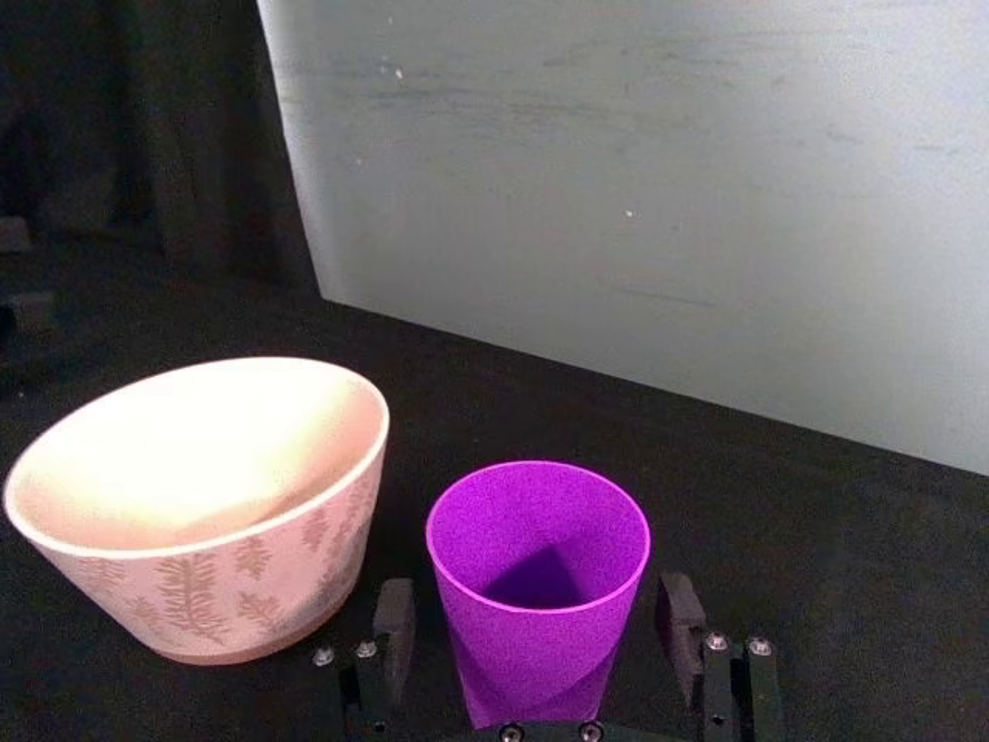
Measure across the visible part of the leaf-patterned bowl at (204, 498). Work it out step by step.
Actual size ≈ 12.6 cm
Edges: (164, 653), (211, 364)
Apparent size = sqrt((211 - 164)^2 + (653 - 364)^2) = 293 px
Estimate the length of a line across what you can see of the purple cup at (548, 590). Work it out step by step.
Actual size ≈ 5.3 cm
Edges: (442, 598), (637, 584)
Apparent size = sqrt((637 - 442)^2 + (598 - 584)^2) = 196 px
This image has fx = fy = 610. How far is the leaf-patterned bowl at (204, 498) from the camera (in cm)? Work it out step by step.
Depth = focal length * actual size / apparent size = 610 * 12.6 / 293 = 26.2 cm
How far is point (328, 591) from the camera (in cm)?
22.9
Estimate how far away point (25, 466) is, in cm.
21.5
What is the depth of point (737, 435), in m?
0.362
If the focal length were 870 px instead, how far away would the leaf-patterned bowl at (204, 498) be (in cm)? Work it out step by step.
Depth = focal length * actual size / apparent size = 870 * 12.6 / 293 = 37.4 cm
